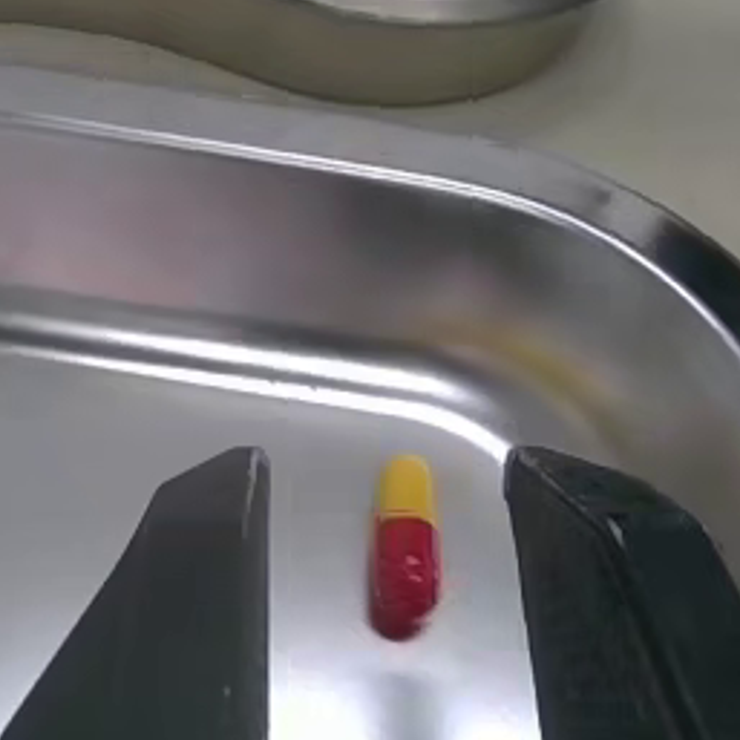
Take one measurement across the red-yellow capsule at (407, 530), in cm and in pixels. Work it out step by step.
Real size ≈ 2.2 cm
Edges: (403, 638), (410, 457)
Size in pixels = √((410 − 403)² + (638 − 457)²) = 181 px
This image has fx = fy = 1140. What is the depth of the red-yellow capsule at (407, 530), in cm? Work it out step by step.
Depth = focal length × real size ÷ size in pixels = 1140 × 2.2 ÷ 181 = 13.9 cm
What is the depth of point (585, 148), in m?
0.186
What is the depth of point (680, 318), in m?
0.133
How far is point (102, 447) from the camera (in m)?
0.139
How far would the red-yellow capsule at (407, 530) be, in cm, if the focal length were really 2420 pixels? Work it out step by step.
Depth = focal length × real size ÷ size in pixels = 2420 × 2.2 ÷ 181 = 29.4 cm
